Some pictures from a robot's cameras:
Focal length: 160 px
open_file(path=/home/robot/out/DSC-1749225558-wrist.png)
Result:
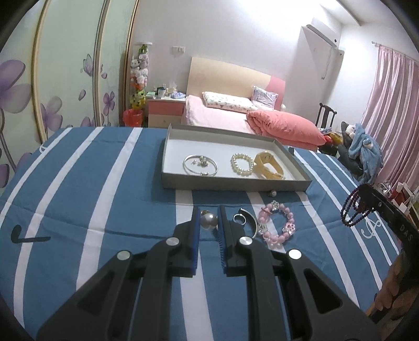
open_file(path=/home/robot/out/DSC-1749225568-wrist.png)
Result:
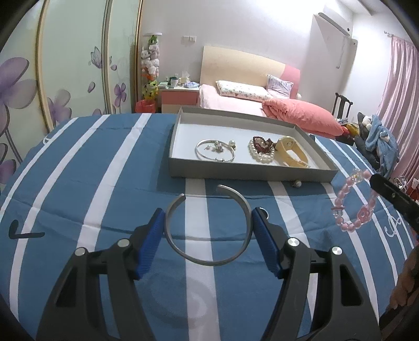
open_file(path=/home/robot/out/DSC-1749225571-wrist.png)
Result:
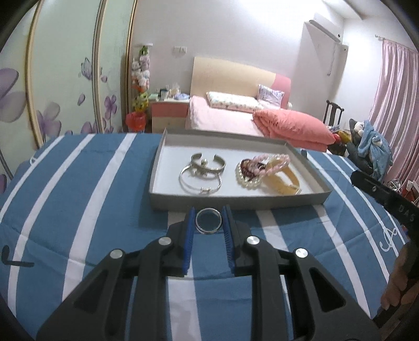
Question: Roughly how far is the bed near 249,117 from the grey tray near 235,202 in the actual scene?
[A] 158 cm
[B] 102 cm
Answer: [A]

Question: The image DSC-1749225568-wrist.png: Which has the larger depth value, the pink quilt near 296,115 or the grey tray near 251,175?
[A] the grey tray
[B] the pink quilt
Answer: [B]

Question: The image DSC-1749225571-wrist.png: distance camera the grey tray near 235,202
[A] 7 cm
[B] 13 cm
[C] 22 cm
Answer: [C]

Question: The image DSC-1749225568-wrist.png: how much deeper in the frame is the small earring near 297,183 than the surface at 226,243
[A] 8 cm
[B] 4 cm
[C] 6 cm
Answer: [A]

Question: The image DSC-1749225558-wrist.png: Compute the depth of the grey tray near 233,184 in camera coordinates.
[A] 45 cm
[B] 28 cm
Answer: [B]

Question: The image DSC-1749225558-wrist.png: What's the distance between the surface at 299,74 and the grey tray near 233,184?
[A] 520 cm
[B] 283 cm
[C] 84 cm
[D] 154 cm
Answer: [B]

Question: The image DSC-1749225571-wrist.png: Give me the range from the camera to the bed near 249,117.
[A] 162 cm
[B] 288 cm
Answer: [A]

